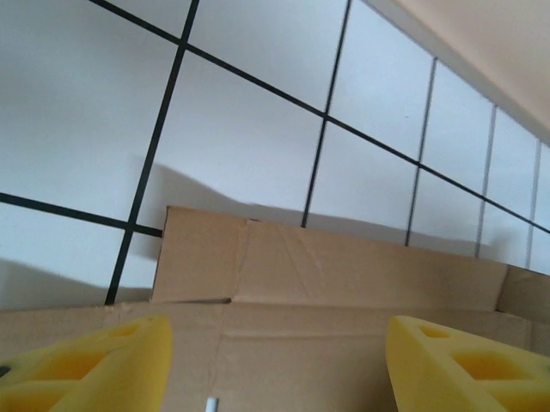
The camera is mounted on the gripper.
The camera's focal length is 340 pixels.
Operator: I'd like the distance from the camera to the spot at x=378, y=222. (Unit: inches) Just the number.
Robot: 9.9
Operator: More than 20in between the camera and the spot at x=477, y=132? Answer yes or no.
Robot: no
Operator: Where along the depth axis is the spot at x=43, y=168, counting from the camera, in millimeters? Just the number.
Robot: 147
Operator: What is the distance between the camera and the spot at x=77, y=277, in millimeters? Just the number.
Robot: 153
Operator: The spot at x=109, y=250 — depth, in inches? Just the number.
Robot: 6.3
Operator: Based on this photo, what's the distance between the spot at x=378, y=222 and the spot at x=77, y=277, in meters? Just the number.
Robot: 0.194
